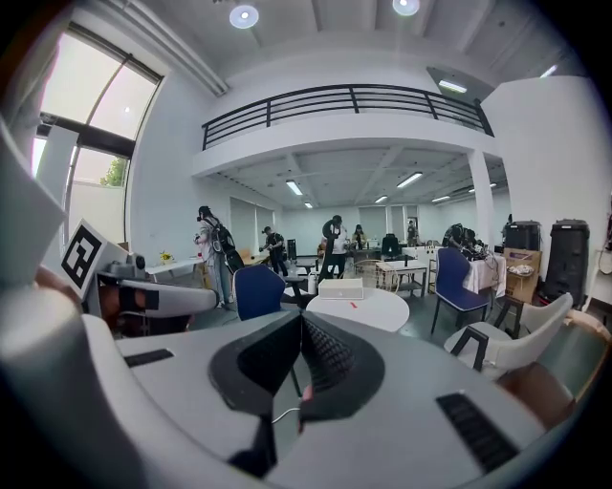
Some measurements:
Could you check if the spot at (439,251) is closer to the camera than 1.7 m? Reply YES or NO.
YES.
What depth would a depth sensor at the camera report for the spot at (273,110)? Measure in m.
2.08 m.
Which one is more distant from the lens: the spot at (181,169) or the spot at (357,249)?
The spot at (357,249).
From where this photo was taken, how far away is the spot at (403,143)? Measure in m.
1.72 m.
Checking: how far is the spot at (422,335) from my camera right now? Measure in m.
1.05 m.
